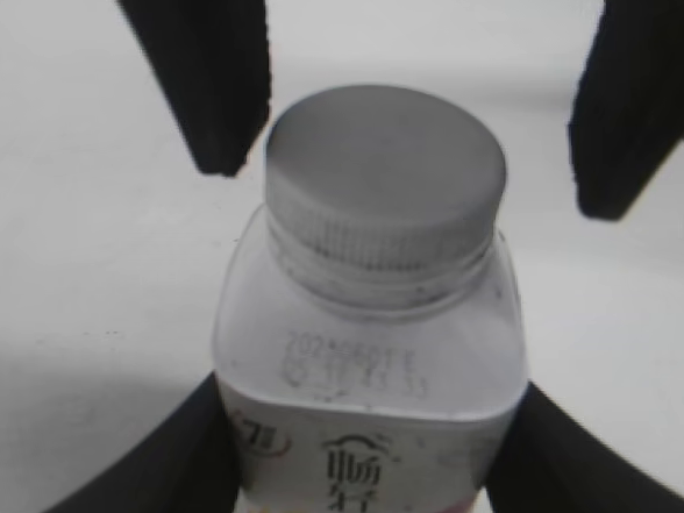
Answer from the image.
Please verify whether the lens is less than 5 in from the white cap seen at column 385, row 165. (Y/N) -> Y
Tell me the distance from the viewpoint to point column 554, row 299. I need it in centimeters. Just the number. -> 21.9
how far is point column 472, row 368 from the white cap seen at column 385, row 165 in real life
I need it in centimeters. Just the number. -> 3.4
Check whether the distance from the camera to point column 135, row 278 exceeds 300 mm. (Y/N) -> N
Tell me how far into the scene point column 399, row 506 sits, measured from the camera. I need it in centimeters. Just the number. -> 10.2
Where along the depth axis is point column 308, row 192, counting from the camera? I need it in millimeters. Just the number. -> 80
